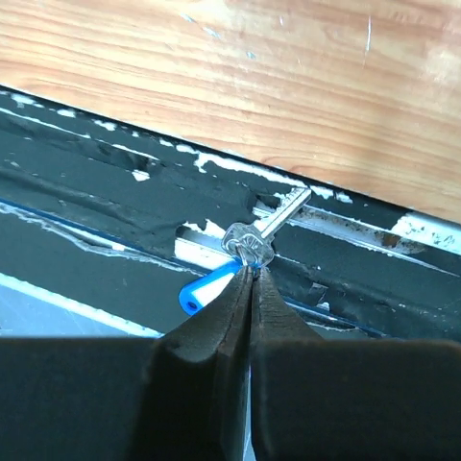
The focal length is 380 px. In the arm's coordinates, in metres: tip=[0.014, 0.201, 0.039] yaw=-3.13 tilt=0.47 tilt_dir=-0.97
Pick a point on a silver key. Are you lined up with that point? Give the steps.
Silver key: at (246, 242)
Going straight down, the gripper lands at: (266, 254)
Offset right in the picture ≈ -0.009 m
Offset up in the picture ≈ 0.005 m
Picture right, in the arm's axes = (cos(yaw), sin(yaw)) = (cos(-3.13), sin(-3.13)) = (-1.000, -0.012)
Picture up, in the arm's axes = (-sin(yaw), cos(yaw)) = (0.012, -1.000)
Move = offset right · picture right + offset up · picture up = -0.009 · (-1.000, -0.012) + 0.005 · (0.012, -1.000) = (0.009, -0.005) m
Goal = tip + move = (0.014, 0.201) + (0.009, -0.005) = (0.023, 0.196) m
Length of the move = √(0.009² + (-0.005)²) = 0.010 m
Lined up (within 0.02 m)? 0.010 < 0.02, so yes
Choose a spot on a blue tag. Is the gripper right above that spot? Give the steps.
Blue tag: at (203, 290)
Going straight down, the gripper lands at: (266, 254)
Offset right in the picture ≈ -0.034 m
Offset up in the picture ≈ -0.031 m
Picture right, in the arm's axes = (cos(yaw), sin(yaw)) = (cos(-3.13), sin(-3.13)) = (-1.000, -0.012)
Picture up, in the arm's axes = (-sin(yaw), cos(yaw)) = (0.012, -1.000)
Move = offset right · picture right + offset up · picture up = -0.034 · (-1.000, -0.012) + (-0.031) · (0.012, -1.000) = (0.034, 0.031) m
Goal = tip + move = (0.014, 0.201) + (0.034, 0.031) = (0.048, 0.232) m
Length of the move = √(0.034² + 0.031²) = 0.046 m
Lined up (within 0.02 m)? 0.046 ≥ 0.02, so no
